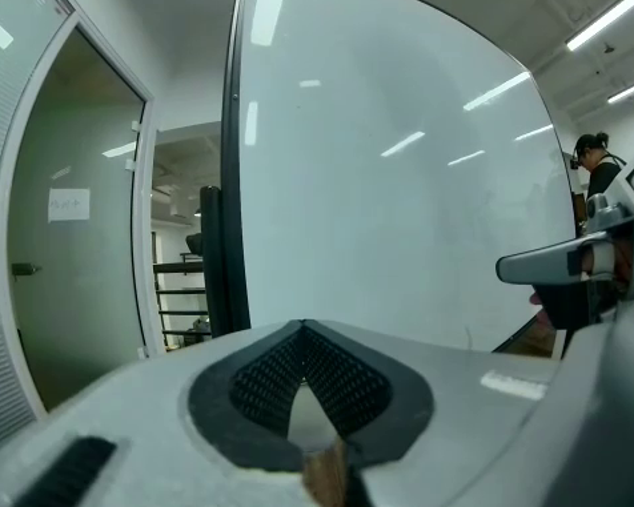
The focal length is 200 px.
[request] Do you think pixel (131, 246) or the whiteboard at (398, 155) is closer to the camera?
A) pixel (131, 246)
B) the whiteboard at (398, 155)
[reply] B
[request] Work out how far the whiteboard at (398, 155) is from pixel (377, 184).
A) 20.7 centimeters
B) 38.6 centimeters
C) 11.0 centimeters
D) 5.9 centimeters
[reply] D
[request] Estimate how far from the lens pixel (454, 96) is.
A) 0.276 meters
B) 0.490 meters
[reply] A
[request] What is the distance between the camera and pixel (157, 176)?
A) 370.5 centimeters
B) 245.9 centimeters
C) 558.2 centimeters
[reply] B
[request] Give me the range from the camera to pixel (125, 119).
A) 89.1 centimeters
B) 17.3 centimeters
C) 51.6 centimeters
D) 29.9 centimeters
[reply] A
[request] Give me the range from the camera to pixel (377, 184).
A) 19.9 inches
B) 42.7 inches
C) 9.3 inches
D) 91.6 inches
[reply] C
